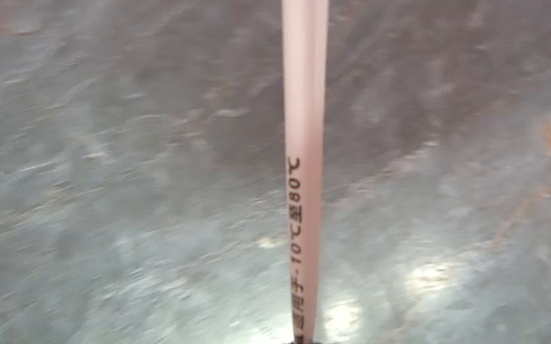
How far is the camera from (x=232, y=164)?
0.507ft

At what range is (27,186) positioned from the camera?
0.167m

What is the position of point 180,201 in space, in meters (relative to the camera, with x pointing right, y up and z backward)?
(-0.041, -0.012, -0.160)

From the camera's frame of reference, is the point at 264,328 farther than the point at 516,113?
Yes

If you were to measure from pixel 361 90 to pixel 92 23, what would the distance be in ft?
0.376

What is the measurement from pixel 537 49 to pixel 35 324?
0.249 meters

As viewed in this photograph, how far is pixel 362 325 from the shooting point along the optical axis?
0.158 metres

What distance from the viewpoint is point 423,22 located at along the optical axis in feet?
0.449

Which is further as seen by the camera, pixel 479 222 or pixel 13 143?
pixel 13 143

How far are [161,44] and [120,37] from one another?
18 mm

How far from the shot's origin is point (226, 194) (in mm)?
157

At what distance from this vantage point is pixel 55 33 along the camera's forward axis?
15.6 centimetres

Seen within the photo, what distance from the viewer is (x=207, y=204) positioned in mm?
159

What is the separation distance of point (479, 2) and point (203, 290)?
162mm

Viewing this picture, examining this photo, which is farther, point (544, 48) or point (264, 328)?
point (264, 328)

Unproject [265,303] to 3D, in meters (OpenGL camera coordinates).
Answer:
(-0.004, -0.056, -0.162)

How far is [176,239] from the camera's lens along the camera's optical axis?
0.163 meters

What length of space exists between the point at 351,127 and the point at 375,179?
23 millimetres

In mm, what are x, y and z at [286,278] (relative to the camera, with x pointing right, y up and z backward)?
(5, -44, -159)

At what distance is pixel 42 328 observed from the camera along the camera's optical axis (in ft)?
0.581
